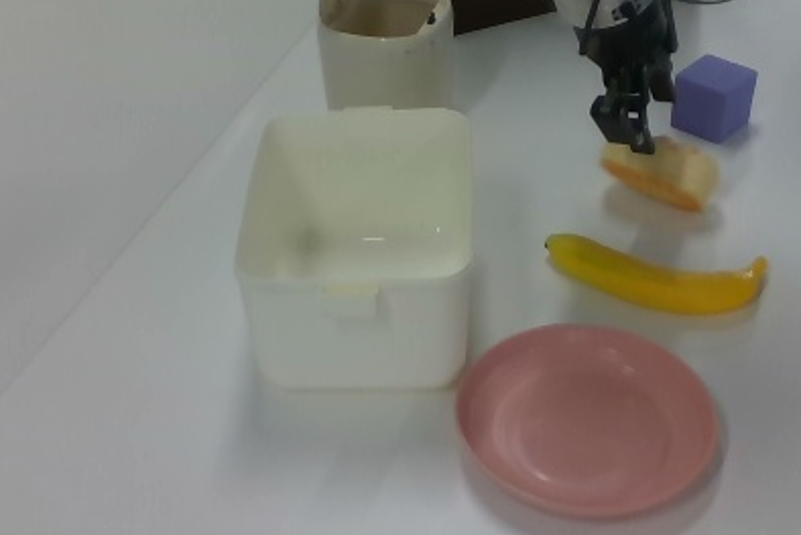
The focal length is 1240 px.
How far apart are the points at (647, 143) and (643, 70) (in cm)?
8.7
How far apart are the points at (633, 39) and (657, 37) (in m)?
0.028
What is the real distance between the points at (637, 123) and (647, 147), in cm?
4.2
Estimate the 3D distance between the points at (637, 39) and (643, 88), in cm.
6.5
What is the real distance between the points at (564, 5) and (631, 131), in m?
0.144
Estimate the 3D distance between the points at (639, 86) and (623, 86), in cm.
2.5
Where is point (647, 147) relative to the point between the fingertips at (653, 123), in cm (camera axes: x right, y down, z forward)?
-1.1, 2.4, -2.4
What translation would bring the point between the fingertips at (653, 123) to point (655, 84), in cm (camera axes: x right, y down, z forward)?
0.1, -3.6, -0.3
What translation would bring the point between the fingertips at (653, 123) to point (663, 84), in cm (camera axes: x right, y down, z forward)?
0.8, -3.5, -0.8
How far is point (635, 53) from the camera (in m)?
1.042
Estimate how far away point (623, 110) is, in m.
1.067
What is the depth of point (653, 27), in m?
1.035
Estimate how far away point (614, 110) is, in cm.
105.7
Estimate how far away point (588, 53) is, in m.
1.063
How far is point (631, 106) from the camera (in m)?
1.099
